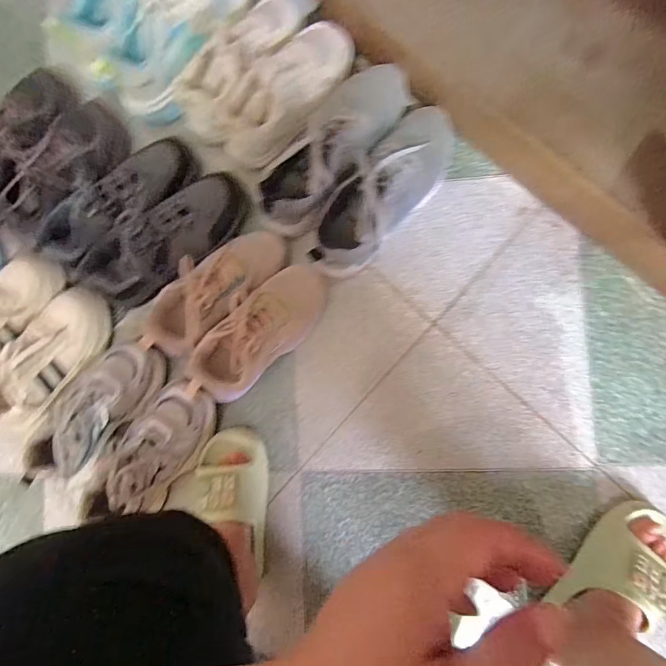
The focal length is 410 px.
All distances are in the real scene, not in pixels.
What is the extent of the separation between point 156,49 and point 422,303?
546 mm

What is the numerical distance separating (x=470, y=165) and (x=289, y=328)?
37.0cm

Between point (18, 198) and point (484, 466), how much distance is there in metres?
0.79

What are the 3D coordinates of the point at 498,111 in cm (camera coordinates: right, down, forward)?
(21.7, -29.0, 54.3)

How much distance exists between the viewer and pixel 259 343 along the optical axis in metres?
0.58

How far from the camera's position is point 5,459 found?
0.70 meters

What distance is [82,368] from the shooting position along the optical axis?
0.64 meters

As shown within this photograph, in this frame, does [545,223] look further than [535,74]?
Yes

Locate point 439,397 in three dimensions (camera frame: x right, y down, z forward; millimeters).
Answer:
(156, 95, 611)

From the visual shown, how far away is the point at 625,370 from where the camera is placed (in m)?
0.59

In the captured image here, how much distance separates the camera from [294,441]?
63.5 cm

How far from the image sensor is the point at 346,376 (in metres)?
0.63

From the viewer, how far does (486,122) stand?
1.829 ft

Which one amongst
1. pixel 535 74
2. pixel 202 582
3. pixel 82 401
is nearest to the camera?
pixel 202 582

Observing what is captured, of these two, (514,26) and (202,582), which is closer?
(202,582)

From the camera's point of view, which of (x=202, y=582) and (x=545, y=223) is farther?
(x=545, y=223)

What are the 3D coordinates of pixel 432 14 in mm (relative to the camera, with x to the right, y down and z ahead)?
(143, -457, 594)

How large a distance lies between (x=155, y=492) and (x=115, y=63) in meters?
0.64

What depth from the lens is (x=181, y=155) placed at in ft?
2.09

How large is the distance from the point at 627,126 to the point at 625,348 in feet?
0.97

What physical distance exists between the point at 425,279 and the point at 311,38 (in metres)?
0.39

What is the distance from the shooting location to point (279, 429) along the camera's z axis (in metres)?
0.64

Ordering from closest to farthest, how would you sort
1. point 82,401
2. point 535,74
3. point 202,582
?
point 202,582, point 535,74, point 82,401
